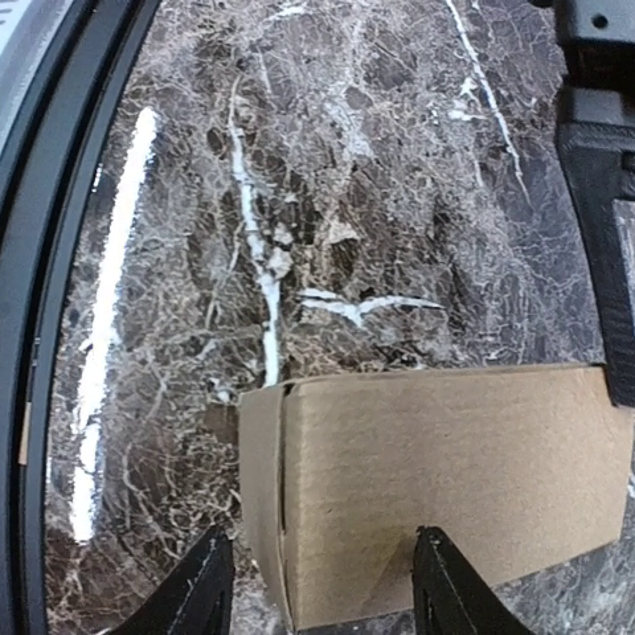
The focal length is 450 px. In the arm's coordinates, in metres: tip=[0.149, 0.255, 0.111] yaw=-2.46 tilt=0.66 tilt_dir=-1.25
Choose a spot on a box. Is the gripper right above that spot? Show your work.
Box: at (508, 457)
Spot straight below the gripper: (325, 548)
Gap right in the picture ≈ 0.046 m
Gap up in the picture ≈ 0.018 m
Picture right, in the arm's axes = (cos(yaw), sin(yaw)) = (cos(-2.46), sin(-2.46)) = (-0.777, -0.630)
Picture up, in the arm's axes = (-sin(yaw), cos(yaw)) = (0.630, -0.777)
Move = gap right × picture right + gap up × picture up = 0.046 × (-0.777, -0.630) + 0.018 × (0.630, -0.777) = (-0.024, -0.043) m
Target = tip + move = (0.149, 0.255) + (-0.024, -0.043) = (0.125, 0.212) m
Length of the move = √((-0.024)² + (-0.043)²) = 0.049 m
Lined up (within 0.02 m)? 0.049 ≥ 0.02, so no
